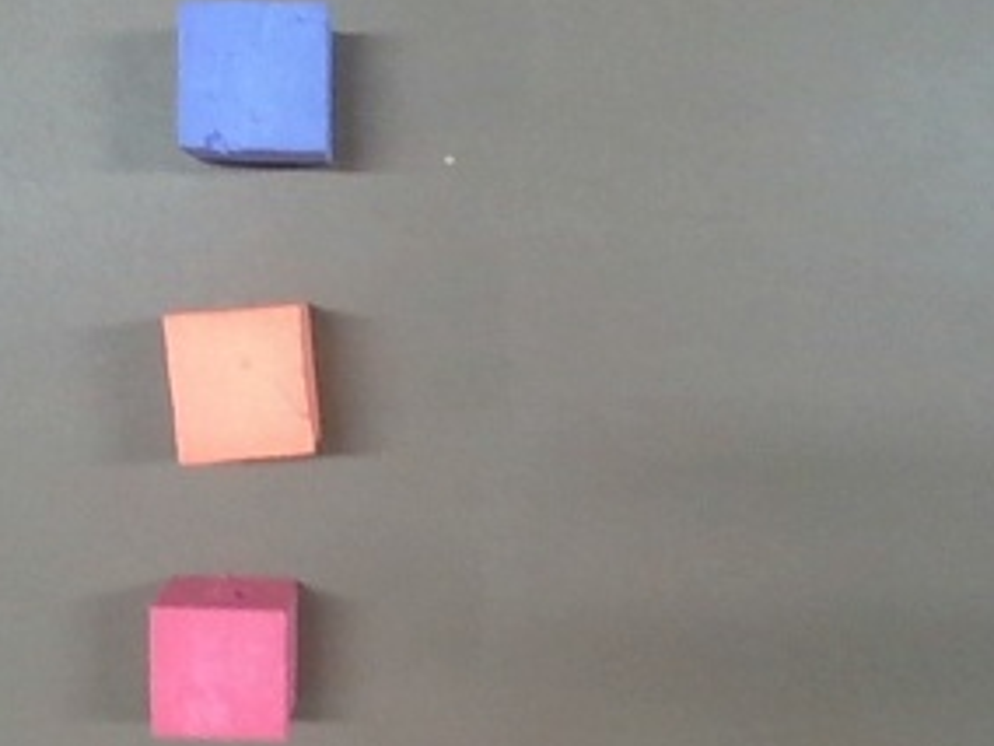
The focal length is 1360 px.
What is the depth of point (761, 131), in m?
0.612
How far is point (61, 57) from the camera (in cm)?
60.5
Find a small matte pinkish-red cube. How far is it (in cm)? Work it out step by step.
Pixel: (222, 632)
Edge pixels: (152, 660), (295, 660)
Span in pixels = 295 - 152 = 143 px
Physical span ≈ 6.3 cm
Distance = focal length * physical span / span in pixels = 1360 * 6.3 / 143 = 59.9 cm
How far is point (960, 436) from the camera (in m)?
0.635
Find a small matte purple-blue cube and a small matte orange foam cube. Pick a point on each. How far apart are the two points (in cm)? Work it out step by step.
Small matte purple-blue cube: at (253, 54), depth ≈ 54.8 cm
Small matte orange foam cube: at (246, 383), depth ≈ 56.9 cm
Offset across the image ≈ 13.1 cm
Depth offset = 56.9 - 54.8 = 2.1 cm
Straight-line distance = sqrt(offset across the image^2 + depth offset^2) = sqrt(13.1^2 + 2.1^2) = 13.3 cm
